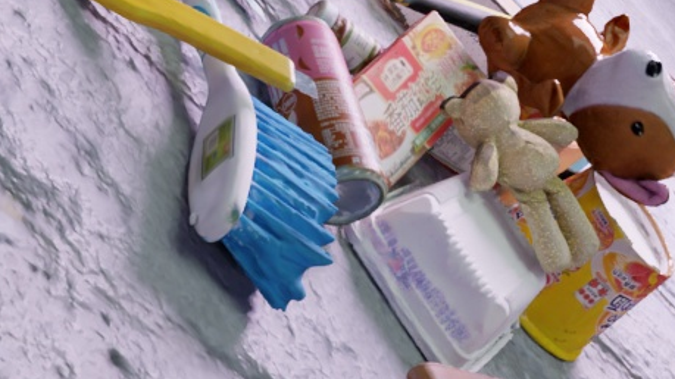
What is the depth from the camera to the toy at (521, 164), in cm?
99.4
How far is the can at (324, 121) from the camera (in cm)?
90.7
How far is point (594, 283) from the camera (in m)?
1.037
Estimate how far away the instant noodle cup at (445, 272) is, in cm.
95.7
